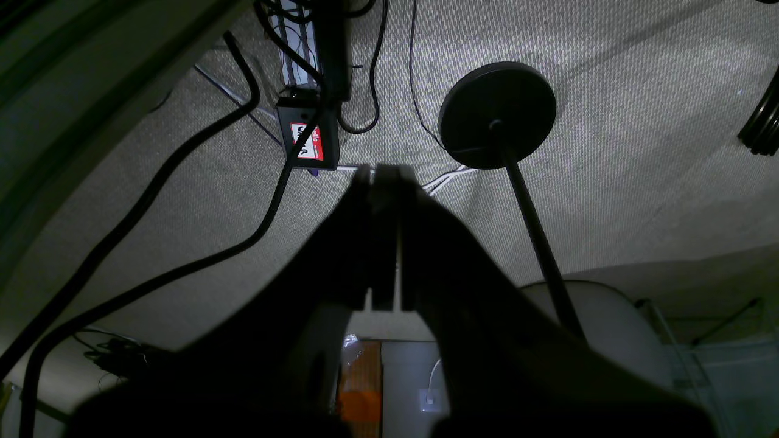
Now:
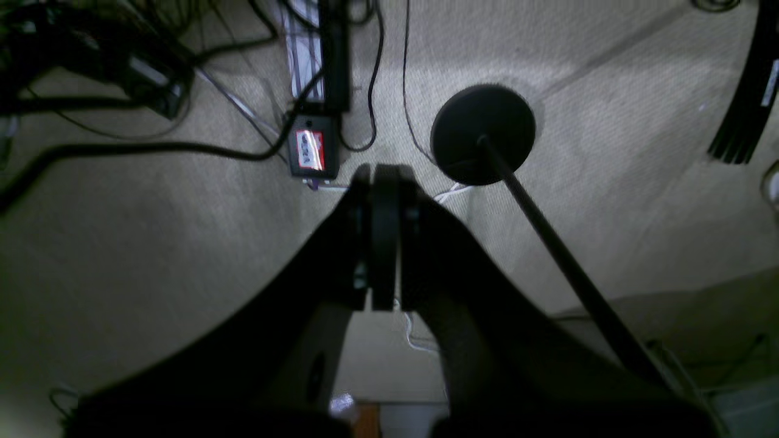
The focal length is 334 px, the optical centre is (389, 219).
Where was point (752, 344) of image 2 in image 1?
[742, 303]
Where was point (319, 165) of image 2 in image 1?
[317, 156]
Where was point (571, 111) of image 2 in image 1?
[598, 92]
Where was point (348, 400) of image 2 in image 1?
[353, 338]
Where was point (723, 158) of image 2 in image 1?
[753, 143]
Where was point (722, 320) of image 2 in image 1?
[717, 285]
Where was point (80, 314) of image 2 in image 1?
[97, 271]
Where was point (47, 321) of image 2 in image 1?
[68, 277]
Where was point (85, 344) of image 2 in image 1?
[108, 294]
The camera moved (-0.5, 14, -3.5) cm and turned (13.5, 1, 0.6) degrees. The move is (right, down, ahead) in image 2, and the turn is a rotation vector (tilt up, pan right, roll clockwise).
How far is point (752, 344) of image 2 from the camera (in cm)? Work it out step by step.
Same point in image 1: (742, 303)
Lens distortion: too large to triangulate
Estimated depth ≈ 124.0 cm
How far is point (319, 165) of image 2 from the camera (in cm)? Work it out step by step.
Same point in image 1: (317, 156)
Lens distortion: small
Corrected for the turn = (317, 156) rotated by (-13.5, -1, -0.6) degrees = (312, 236)
Parallax in y = 236 − 165 = 71 px
Pixels from centre = 236 − 219 = 17 px
Depth = (focal length × move down − pixels from centre × move ahead) ÷ parallax = (334 × 14 − 17 × (-3.5)) ÷ 71 = (4676 − (-59.5)) ÷ 71 = 4735.5 ÷ 71 = 66.7 cm
